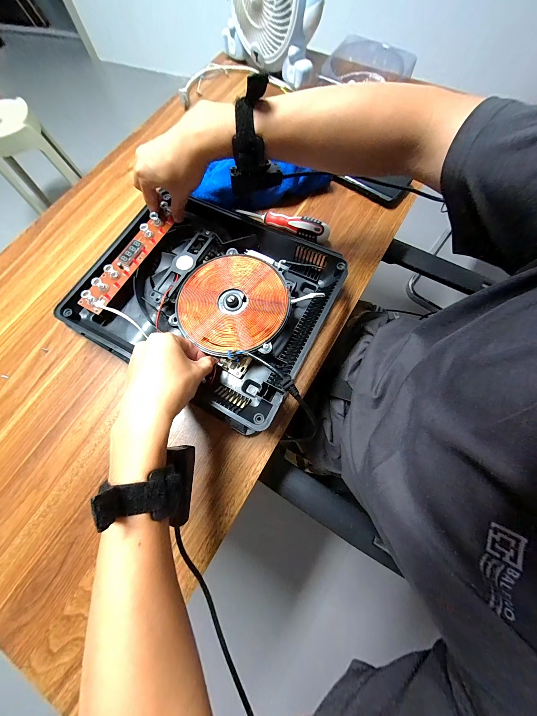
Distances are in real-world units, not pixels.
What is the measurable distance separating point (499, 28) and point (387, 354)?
2.468 ft

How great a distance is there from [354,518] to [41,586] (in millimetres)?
410

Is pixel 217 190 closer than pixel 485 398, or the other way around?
pixel 485 398

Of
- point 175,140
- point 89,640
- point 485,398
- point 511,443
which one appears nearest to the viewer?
point 89,640

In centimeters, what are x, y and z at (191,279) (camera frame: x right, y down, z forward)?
(-11.2, -11.5, 37.0)

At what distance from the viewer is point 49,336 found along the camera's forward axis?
407 mm

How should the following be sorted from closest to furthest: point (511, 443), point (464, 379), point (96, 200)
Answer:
point (511, 443) < point (464, 379) < point (96, 200)

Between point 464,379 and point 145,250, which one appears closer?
point 464,379

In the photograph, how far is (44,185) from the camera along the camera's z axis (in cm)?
142.8

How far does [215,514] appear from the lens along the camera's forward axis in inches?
12.58

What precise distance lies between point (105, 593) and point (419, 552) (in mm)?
238

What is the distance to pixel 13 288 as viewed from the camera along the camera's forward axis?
1.439 ft

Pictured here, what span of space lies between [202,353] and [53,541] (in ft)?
0.97

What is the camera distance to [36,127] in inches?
49.79

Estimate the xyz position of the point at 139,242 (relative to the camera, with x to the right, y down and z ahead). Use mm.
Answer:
(-197, -177, 387)

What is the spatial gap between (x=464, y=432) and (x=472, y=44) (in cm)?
85.2

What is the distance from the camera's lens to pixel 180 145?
302 mm

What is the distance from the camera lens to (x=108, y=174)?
0.52m

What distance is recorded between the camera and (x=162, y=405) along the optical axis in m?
0.22

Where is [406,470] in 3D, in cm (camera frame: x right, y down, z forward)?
(15.4, 12.5, 28.3)

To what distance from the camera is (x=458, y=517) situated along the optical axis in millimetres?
210

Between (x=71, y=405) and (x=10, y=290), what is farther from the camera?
(x=10, y=290)

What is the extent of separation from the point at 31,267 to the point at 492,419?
2.264ft
